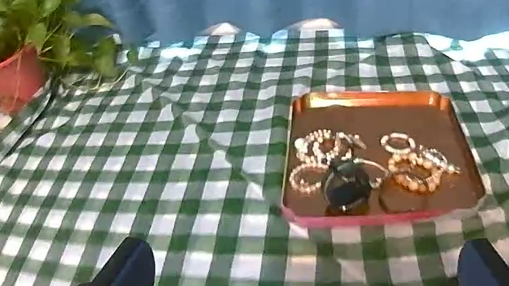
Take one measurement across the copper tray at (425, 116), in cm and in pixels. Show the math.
Actual span: about 26.3 cm
Opposite edges: (285, 160), (472, 156)
Apparent span = sqrt((472 - 285)^2 + (160 - 156)^2) = 187 px
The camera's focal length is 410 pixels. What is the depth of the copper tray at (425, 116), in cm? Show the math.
Distance from the camera = focal length * actual span / apparent span = 410 * 26.3 / 187 = 57.7 cm
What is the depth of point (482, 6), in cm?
71.2
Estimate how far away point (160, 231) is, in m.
0.48
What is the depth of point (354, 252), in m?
0.44
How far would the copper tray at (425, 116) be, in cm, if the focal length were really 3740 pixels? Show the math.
Distance from the camera = focal length * actual span / apparent span = 3740 * 26.3 / 187 = 526.0 cm
